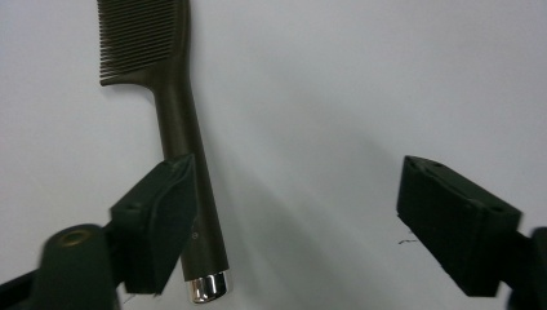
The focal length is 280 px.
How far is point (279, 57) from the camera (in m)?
0.160
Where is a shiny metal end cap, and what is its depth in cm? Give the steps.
Position in the image: (209, 287)
Edges: (190, 294), (228, 283)
Size in the image = √((228 − 190)² + (294 − 283)²) = 40 px
Real size ≈ 1.6 cm
Distance = focal length × real size / size in the image = 280 × 1.6 / 40 = 11.2 cm
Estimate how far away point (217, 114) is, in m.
0.148
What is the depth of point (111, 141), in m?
0.141
